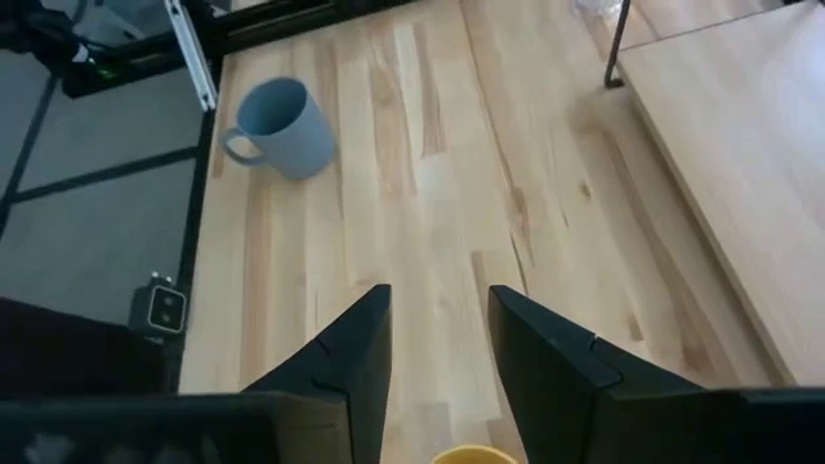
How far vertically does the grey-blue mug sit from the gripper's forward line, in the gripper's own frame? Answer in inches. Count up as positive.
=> 0.7
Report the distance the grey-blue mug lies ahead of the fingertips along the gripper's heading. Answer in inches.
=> 16.5
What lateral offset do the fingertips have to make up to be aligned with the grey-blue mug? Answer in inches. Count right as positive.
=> -6.2
